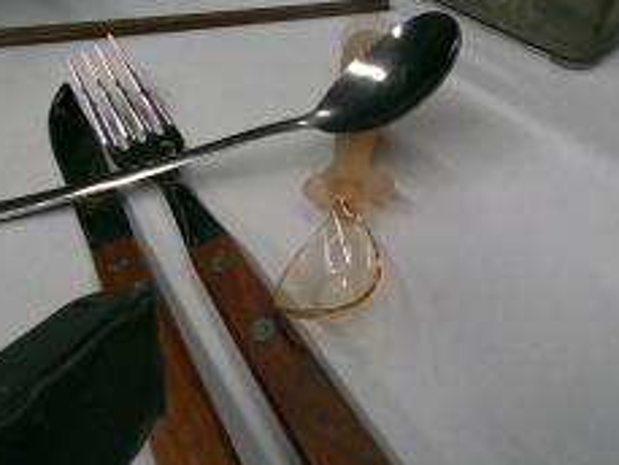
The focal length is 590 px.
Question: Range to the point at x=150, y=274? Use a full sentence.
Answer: Along the camera's viewing axis, the point at x=150, y=274 is 16.7 cm out.

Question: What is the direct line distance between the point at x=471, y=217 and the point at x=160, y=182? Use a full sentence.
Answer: Measured in 3D, the distance from the point at x=471, y=217 to the point at x=160, y=182 is 9.9 cm.

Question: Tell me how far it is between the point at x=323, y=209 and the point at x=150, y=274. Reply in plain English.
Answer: Straight-line distance, the point at x=323, y=209 to the point at x=150, y=274: 5.2 cm.

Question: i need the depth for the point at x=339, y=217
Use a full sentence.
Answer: The estimated depth of the point at x=339, y=217 from the camera is 17.0 cm.

